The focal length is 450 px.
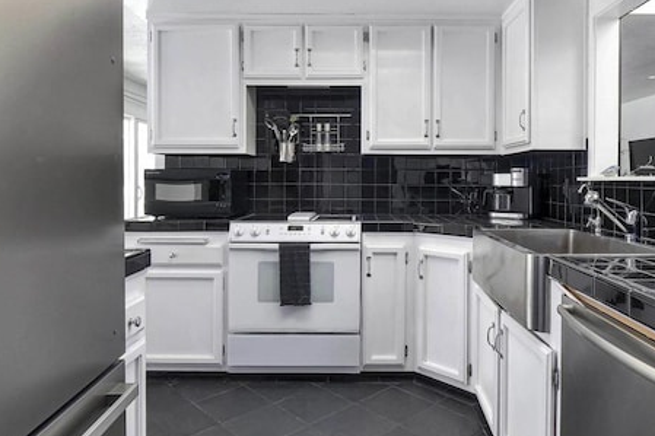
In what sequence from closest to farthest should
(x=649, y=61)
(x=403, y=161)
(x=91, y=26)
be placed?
1. (x=91, y=26)
2. (x=649, y=61)
3. (x=403, y=161)

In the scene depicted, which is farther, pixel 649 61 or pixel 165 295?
pixel 165 295

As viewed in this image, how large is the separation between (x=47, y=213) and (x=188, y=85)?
7.75 feet

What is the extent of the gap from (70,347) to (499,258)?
1.38 metres

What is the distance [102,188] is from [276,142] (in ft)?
7.73

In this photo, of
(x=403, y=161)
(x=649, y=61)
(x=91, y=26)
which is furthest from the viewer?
(x=403, y=161)

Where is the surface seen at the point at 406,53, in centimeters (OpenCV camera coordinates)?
(49, -102, 272)

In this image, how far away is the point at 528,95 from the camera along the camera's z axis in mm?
2262

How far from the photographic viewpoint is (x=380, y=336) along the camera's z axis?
2.58 m

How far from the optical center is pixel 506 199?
258 cm

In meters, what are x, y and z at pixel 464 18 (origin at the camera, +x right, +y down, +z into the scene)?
(0.84, -1.22, 2.65)

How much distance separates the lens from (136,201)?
16.4 ft

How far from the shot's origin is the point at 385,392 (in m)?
2.44

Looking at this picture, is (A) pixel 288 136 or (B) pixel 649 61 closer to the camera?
(B) pixel 649 61

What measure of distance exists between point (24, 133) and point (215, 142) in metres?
2.28

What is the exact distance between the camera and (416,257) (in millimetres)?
2542

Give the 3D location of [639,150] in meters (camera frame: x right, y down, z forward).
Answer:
(1.43, -0.31, 1.92)

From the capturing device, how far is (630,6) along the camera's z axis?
1.90m

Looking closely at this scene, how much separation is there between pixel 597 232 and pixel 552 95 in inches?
30.2

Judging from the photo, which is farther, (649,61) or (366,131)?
(366,131)

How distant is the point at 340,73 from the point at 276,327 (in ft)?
5.15

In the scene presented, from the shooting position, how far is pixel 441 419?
214 cm

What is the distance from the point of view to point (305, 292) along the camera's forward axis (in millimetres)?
2531
